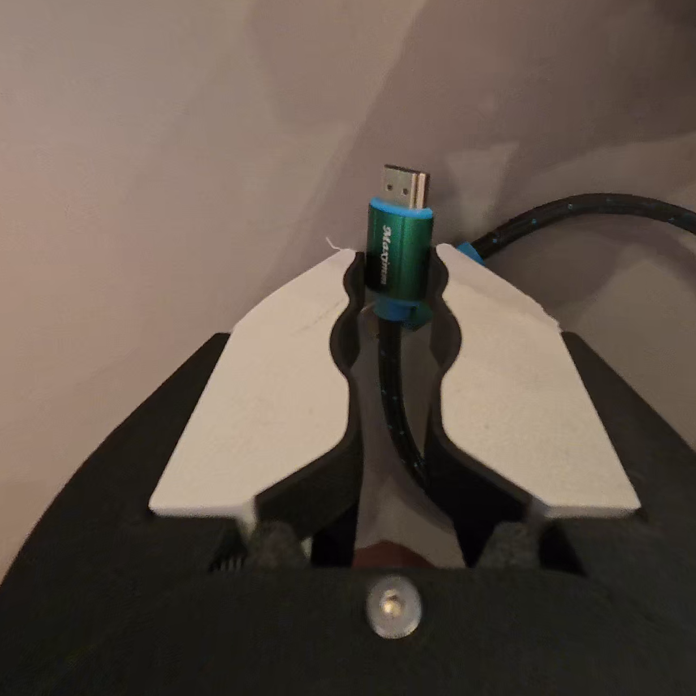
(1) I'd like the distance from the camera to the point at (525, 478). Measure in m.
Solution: 0.066
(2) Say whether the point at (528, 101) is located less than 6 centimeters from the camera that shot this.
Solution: no
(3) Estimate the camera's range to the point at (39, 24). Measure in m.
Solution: 0.123
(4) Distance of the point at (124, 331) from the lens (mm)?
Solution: 149
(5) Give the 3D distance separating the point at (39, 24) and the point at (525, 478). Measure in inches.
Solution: 6.4
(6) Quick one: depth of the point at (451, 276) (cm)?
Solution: 10.7
